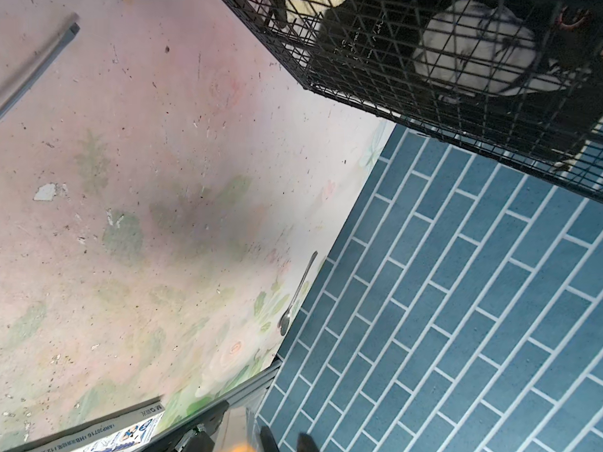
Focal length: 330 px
From the viewpoint of this photo, the point at (177, 400) is 40cm away.
Looking at the point at (321, 91) and the point at (94, 222), the camera sits closer to the point at (94, 222).
The estimated distance from the point at (35, 323) to the point at (291, 74) is 28cm.
As the crow flies, the point at (497, 408) to the point at (94, 222) is 68cm.
